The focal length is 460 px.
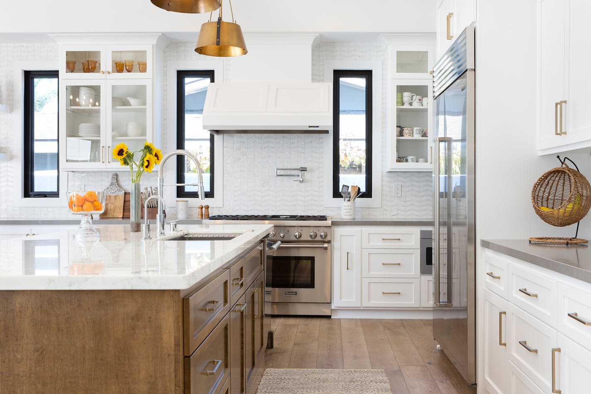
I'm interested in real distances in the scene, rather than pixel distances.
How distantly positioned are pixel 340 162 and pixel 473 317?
234 cm

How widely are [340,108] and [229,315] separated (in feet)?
10.4

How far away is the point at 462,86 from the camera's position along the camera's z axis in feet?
8.46

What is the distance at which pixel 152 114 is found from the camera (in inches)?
166

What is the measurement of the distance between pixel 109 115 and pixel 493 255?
3.44 metres

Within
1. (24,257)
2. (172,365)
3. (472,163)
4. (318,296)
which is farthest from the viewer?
(318,296)

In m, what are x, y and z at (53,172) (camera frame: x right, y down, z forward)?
(-2.43, -0.24, 4.64)

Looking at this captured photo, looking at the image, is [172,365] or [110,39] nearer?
[172,365]

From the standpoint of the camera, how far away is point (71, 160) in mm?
4238

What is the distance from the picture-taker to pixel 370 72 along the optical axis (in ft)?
14.9

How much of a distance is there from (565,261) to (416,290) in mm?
2387

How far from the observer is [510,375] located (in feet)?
6.89

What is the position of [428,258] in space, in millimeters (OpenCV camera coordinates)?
(1139, 531, 3965)

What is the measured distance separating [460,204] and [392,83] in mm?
1894

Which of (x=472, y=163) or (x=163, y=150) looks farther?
(x=163, y=150)

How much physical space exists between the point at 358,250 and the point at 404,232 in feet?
1.36

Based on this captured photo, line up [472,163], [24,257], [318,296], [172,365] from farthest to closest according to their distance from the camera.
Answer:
1. [318,296]
2. [472,163]
3. [24,257]
4. [172,365]

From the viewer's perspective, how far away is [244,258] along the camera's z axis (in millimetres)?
2082

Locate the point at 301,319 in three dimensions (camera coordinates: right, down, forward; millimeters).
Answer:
(49, 1063, 4020)

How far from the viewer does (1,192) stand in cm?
459

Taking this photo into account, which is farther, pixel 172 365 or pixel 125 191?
pixel 125 191

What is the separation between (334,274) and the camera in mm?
4027

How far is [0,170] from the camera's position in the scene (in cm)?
458
